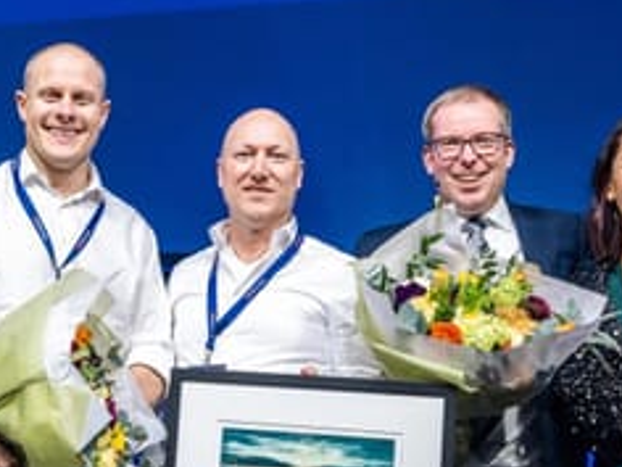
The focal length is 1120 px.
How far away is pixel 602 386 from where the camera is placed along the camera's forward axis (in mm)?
1933

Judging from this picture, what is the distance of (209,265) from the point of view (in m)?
2.23

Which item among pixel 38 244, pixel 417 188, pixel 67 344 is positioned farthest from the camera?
pixel 417 188

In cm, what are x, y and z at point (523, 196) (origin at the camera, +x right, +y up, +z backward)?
(65, 11, -355)

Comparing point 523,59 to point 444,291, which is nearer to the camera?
point 444,291

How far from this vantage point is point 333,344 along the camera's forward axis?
197cm

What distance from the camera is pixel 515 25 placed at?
11.9 ft

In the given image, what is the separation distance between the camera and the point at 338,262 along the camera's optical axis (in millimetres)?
2205

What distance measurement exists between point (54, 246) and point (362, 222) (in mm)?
1627

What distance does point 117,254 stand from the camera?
80.3 inches

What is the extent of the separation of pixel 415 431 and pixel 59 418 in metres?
0.55

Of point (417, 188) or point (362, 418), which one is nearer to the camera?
point (362, 418)

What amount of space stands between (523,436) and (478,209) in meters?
0.50

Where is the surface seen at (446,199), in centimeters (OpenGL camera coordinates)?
(28, 7, -241)

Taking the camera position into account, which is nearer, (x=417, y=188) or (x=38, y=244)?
(x=38, y=244)

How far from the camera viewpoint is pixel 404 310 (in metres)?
1.76

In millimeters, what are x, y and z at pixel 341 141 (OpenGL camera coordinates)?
(90, 283, -3546)

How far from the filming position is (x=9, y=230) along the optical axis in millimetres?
1978

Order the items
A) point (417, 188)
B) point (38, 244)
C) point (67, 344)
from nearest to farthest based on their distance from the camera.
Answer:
point (67, 344), point (38, 244), point (417, 188)

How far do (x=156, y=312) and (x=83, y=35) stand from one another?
1.75m

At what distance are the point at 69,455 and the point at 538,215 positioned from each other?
119 cm

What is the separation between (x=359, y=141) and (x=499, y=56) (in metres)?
0.51

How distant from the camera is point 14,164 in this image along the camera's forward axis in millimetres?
2071
